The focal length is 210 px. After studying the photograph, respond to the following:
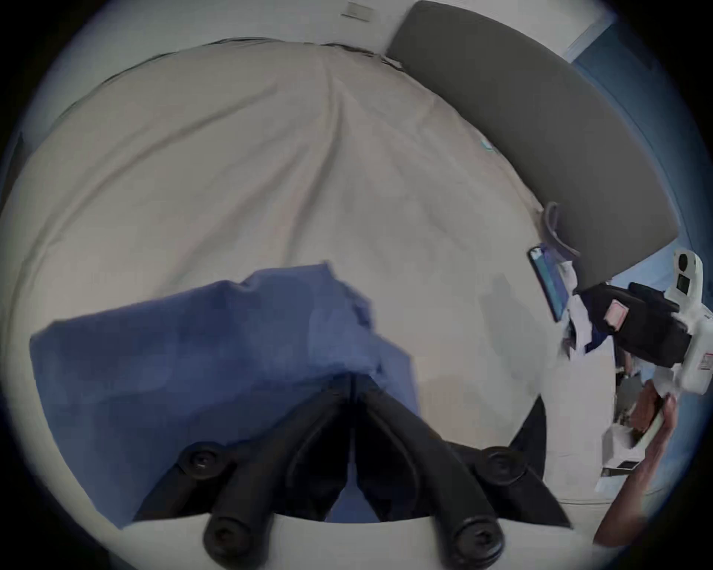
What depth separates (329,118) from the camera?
0.23 metres

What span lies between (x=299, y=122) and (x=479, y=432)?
41.5 centimetres

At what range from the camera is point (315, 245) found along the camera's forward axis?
0.16 metres

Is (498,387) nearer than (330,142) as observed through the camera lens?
Yes

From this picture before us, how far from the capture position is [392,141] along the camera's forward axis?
265 millimetres

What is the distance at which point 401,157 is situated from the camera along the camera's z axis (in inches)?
10.00

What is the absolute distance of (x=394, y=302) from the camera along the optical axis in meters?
0.17

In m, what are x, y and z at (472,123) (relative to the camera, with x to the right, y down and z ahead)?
(0.444, -0.626, 0.570)

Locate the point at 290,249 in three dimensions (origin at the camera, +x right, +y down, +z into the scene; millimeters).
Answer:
(-49, -27, 151)

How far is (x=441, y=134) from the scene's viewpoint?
36.5 cm

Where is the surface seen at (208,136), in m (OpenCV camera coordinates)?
(-0.168, -0.169, 0.159)

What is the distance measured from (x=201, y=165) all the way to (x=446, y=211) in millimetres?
284

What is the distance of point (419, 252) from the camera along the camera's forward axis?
0.20m

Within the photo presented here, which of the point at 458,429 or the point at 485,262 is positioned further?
the point at 485,262

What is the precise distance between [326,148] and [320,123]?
6.4cm

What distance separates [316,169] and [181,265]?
0.15 m

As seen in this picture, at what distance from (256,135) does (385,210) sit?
17.2cm

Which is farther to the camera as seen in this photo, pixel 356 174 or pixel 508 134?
pixel 508 134

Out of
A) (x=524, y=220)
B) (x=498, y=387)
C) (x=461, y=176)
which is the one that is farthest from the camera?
(x=524, y=220)

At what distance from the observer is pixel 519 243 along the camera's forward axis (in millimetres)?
317

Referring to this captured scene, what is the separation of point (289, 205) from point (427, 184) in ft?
0.61

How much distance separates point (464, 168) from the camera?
329 millimetres

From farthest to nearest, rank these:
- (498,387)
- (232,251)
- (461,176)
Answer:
(461,176), (498,387), (232,251)
